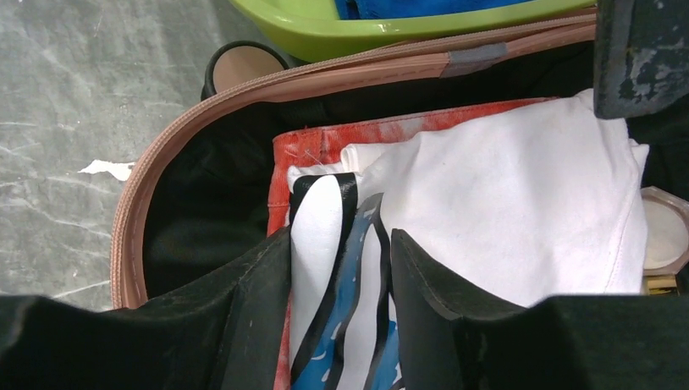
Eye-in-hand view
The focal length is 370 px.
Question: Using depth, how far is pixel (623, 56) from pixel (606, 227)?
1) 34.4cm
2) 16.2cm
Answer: 2)

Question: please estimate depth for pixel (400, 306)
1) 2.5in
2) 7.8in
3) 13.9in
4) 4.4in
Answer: 4)

